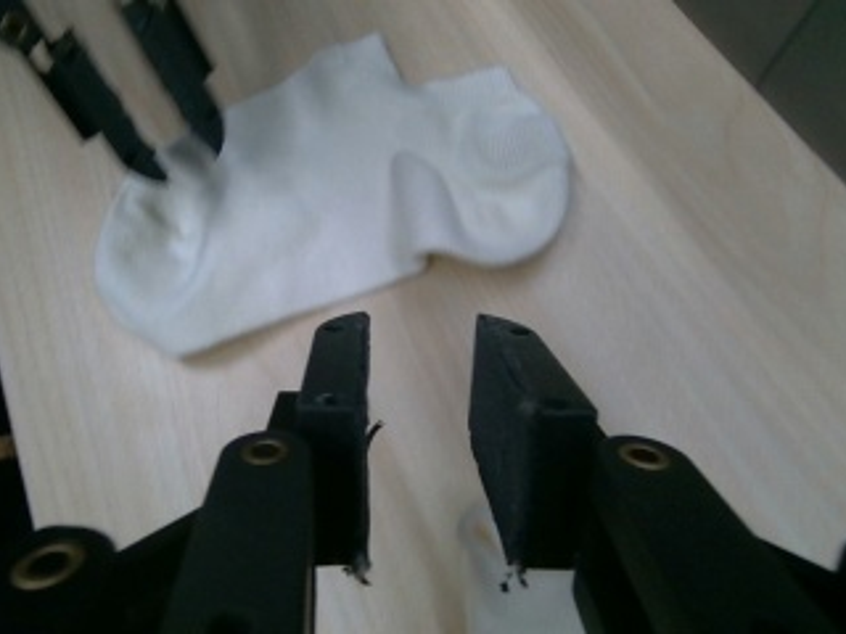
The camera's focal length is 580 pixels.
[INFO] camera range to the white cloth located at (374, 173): 7 in.
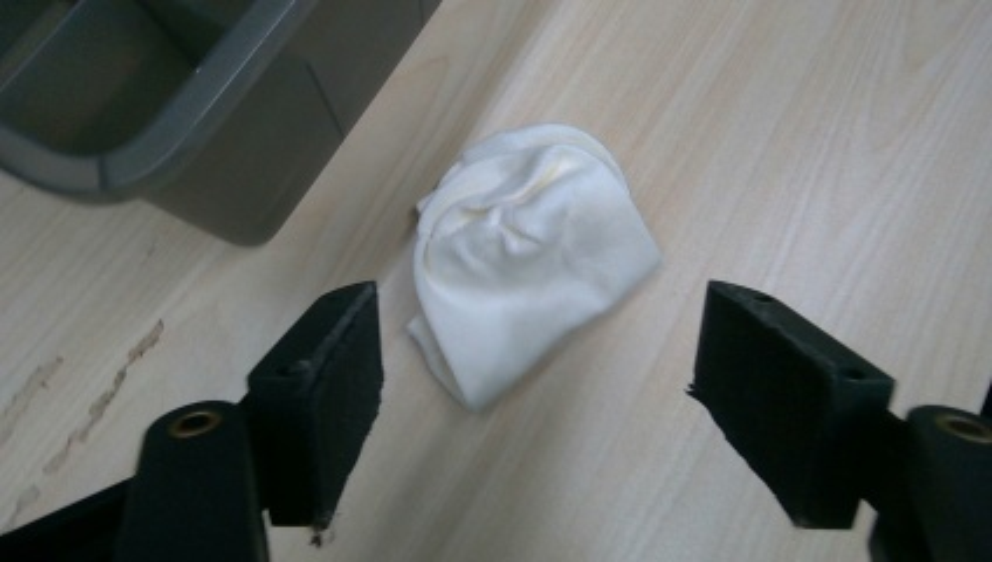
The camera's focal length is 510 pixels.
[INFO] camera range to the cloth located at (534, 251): 7 in.
